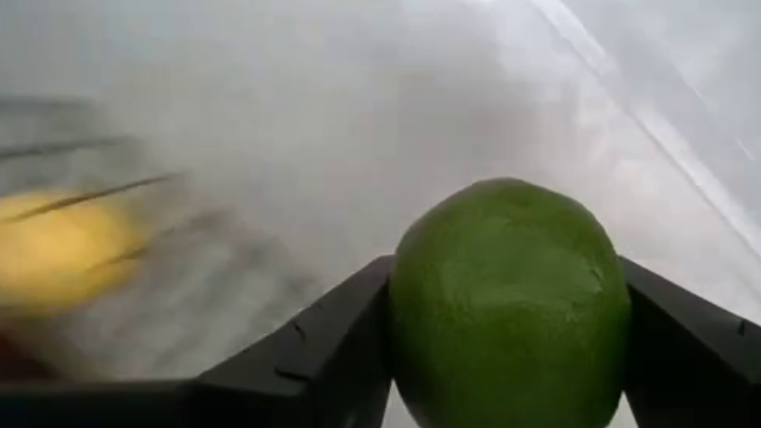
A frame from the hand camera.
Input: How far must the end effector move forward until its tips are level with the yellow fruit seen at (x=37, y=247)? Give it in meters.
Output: 0.077 meters
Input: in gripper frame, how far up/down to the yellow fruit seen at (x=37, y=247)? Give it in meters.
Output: down by 0.032 meters
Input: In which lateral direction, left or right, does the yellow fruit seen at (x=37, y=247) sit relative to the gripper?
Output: left
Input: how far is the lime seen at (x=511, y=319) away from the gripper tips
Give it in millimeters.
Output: 32 millimeters
